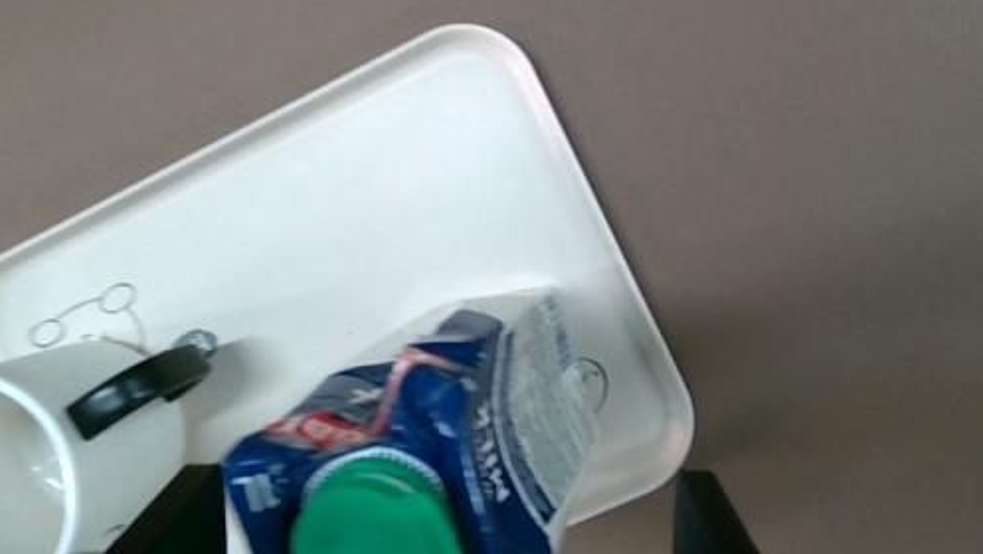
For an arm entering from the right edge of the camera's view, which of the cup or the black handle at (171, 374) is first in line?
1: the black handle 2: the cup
1
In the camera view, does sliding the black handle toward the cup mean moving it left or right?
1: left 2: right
1
